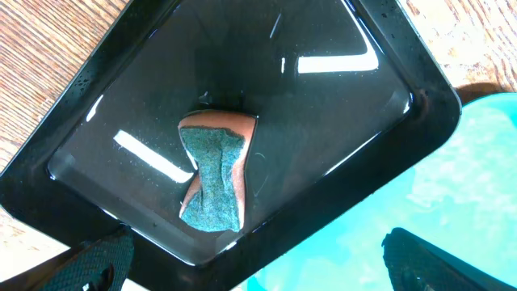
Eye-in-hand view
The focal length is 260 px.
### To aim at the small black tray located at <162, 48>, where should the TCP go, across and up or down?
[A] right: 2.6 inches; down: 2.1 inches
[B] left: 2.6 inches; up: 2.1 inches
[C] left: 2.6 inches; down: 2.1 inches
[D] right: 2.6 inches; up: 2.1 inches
[B]

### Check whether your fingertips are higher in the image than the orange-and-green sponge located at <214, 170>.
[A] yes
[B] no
[B]

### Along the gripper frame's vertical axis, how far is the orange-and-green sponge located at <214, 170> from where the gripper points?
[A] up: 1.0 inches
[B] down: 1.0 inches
[B]

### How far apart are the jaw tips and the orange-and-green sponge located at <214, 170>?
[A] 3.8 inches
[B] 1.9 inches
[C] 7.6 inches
[A]

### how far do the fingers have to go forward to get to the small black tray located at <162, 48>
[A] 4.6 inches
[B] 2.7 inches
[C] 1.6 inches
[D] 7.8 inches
[A]

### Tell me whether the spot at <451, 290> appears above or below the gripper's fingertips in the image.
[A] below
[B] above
[A]

